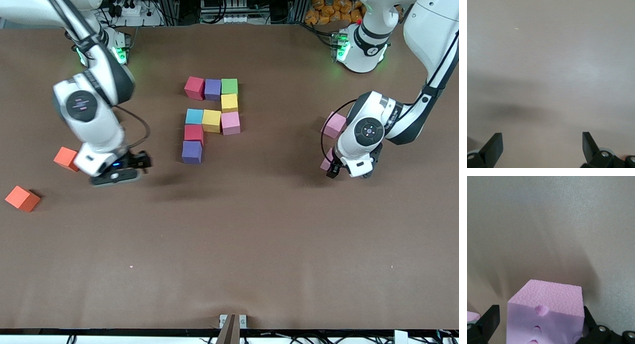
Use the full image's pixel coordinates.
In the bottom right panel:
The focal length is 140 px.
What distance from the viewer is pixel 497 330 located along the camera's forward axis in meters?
0.183

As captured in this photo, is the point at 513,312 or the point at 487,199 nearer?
the point at 513,312

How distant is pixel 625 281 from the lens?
0.477 feet

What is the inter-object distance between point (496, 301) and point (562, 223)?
13.0 cm

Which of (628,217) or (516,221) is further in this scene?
(516,221)

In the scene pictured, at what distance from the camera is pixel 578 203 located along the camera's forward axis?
0.142 m

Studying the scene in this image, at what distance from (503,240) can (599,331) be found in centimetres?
13.6

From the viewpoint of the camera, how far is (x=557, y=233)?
0.150m

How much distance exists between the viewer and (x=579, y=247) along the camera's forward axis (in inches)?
5.85

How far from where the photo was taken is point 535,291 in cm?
12.9

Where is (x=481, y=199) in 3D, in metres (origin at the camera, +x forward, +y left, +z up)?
(0.160, 0.083, 0.072)

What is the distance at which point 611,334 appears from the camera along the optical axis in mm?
102

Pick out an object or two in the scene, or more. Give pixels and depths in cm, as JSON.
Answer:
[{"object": "pink block", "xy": [545, 315], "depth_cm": 10.3}]

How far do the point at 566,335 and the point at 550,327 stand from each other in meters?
0.013

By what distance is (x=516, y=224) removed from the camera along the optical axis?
15.7 cm

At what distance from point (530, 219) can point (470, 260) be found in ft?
0.319

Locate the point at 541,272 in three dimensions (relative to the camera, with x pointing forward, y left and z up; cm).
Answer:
(16.0, 1.1, -1.5)

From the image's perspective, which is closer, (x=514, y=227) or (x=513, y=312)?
(x=513, y=312)
